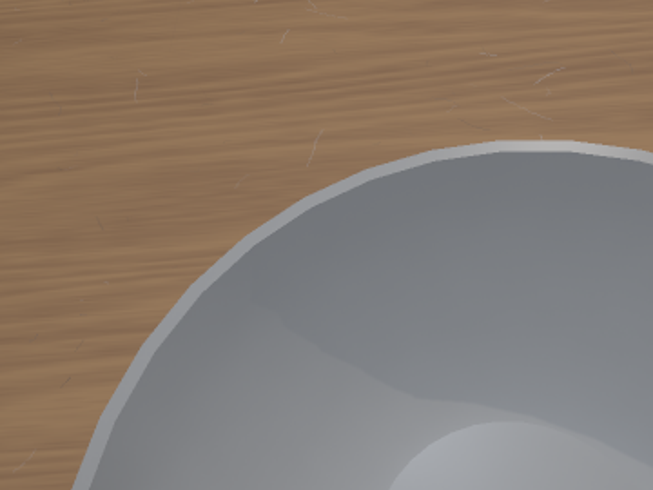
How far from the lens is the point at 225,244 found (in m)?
0.18

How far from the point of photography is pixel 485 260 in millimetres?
140

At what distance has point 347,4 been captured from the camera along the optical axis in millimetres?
228

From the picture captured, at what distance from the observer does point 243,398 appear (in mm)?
126

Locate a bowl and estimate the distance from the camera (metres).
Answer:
(508, 398), 0.141 metres

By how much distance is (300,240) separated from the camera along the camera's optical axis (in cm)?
12.6

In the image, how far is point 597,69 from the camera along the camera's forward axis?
0.662 ft

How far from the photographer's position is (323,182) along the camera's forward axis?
18.7 centimetres

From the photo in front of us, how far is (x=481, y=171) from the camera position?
0.425 ft

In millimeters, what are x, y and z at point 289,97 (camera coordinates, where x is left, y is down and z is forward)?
(12, -49, 207)

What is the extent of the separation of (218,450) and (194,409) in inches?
0.45

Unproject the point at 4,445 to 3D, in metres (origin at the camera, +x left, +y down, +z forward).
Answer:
(0.084, 0.053, 0.151)
